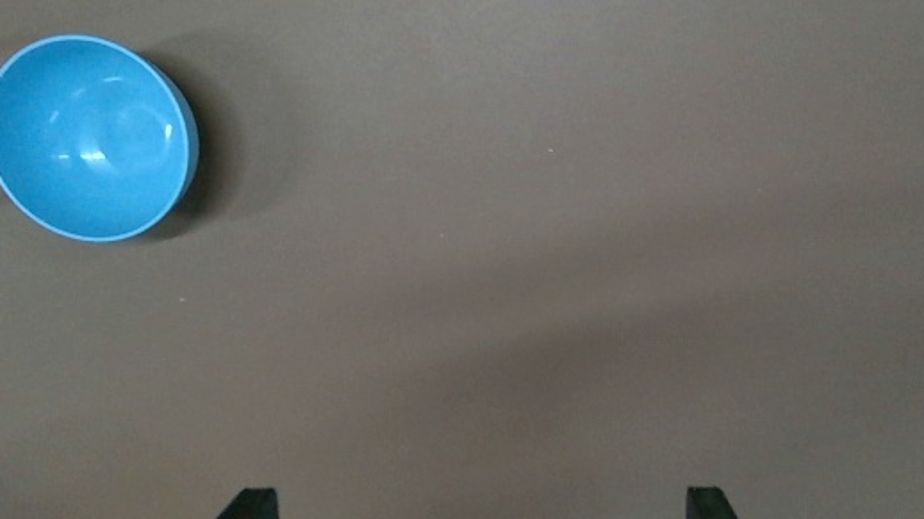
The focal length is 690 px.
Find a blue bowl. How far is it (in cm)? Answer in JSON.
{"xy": [88, 131], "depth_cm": 48.4}
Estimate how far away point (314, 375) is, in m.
0.54
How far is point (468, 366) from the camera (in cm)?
53.4
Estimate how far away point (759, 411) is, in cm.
53.9
